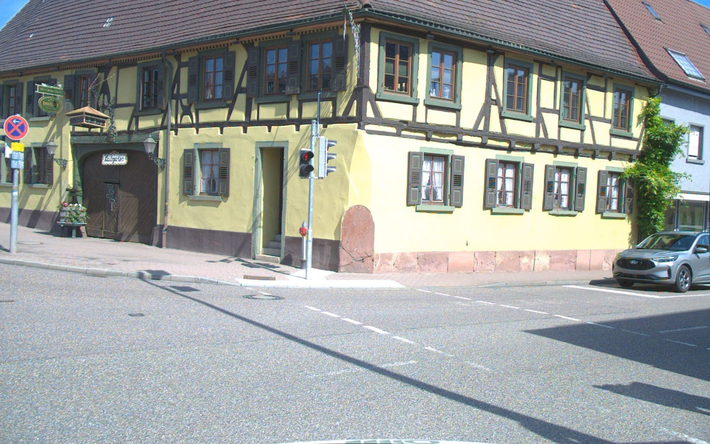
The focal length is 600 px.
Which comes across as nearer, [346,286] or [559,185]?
[346,286]

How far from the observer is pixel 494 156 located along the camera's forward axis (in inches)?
698

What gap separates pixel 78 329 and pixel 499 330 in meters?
5.61

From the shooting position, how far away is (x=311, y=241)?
52.9 feet

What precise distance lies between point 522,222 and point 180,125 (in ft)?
39.0

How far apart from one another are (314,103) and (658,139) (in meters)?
12.7

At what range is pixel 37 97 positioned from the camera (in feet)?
78.1

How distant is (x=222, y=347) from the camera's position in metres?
6.67

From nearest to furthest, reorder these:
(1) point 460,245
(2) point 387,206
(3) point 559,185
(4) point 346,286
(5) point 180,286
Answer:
1. (5) point 180,286
2. (4) point 346,286
3. (2) point 387,206
4. (1) point 460,245
5. (3) point 559,185

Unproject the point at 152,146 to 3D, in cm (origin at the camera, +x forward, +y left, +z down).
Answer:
(1892, 661, -217)

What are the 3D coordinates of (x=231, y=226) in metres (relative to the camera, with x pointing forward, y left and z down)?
(17.92, 3.89, 0.24)

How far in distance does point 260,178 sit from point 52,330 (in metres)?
11.5

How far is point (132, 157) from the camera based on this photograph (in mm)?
20815

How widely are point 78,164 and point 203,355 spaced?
61.5ft

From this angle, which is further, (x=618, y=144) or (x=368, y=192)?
(x=618, y=144)

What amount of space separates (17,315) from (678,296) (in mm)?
14077

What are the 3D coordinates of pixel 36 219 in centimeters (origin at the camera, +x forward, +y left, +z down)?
(2375, 1291, 6)

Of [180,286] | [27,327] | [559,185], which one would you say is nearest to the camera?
[27,327]

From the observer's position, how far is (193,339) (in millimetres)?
6989

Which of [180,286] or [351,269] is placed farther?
[351,269]

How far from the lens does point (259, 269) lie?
15138 mm

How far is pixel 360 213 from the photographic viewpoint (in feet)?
53.4

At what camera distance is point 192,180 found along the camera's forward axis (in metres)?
20.2
